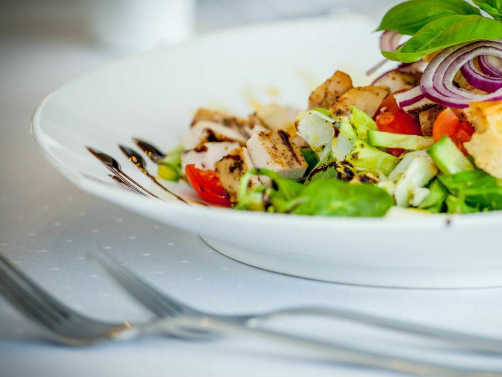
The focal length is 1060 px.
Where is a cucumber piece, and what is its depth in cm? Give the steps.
Pixel: (398, 140)
Edges: (367, 137), (433, 143)
Apparent size = √((433 - 367)² + (143 - 137)²) = 66 px
Physical size ≈ 2.6 cm
Distance = focal length · physical size / apparent size = 1060 · 2.6 / 66 = 41.8 cm
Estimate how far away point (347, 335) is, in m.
0.361
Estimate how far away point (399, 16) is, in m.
0.452
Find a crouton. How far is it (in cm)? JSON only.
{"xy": [496, 138], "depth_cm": 38.3}
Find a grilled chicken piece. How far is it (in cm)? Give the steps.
Pixel: (211, 134)
Edges: (182, 137), (245, 136)
Apparent size = √((245 - 182)² + (137 - 136)²) = 63 px
Physical size ≈ 3.0 cm
Distance = focal length · physical size / apparent size = 1060 · 3.0 / 63 = 50.5 cm
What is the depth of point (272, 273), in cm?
40.2
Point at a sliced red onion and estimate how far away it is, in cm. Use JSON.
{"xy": [468, 52], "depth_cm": 42.2}
